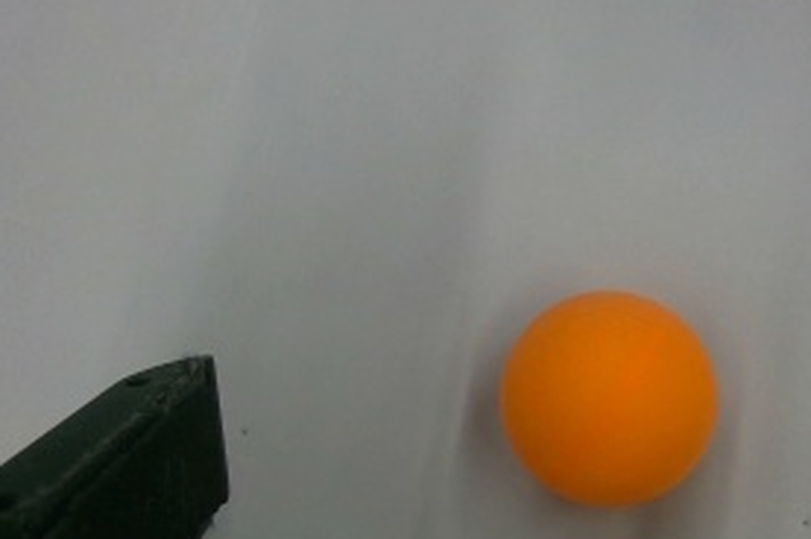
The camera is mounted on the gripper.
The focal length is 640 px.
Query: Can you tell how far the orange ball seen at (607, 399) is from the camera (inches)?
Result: roughly 4.2 inches
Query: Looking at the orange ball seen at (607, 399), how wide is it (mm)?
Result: roughly 38 millimeters
